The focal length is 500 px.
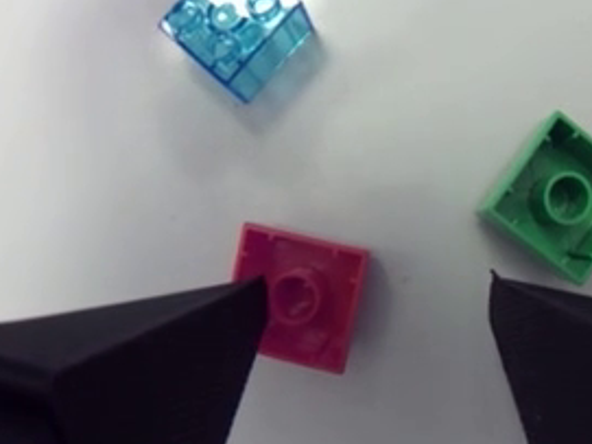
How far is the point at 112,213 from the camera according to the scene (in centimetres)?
15.4

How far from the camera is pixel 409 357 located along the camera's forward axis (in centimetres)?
13.6

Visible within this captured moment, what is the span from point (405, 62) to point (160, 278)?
99 millimetres

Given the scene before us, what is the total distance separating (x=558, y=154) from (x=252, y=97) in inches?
3.52

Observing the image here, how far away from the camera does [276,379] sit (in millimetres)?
143

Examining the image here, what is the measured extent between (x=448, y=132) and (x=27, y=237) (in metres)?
0.15

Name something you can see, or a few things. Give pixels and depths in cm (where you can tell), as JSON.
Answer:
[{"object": "clear blue brick", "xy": [241, 22]}, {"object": "red brick", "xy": [304, 296], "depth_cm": 12.2}]

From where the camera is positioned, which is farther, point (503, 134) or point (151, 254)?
point (151, 254)

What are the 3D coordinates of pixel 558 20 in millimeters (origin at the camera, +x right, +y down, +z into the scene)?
(79, -61, 127)

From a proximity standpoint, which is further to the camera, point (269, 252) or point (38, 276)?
point (38, 276)

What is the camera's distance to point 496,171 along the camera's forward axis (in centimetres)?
13.1

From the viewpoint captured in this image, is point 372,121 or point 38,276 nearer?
point 372,121

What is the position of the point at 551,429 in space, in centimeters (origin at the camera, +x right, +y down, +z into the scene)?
(4.5, 4.0, 7.7)

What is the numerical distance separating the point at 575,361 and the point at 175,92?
0.435 feet

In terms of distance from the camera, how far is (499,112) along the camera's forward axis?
131mm

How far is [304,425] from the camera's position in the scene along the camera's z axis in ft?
0.47

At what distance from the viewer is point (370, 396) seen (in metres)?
0.14

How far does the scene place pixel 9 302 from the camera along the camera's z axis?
164mm
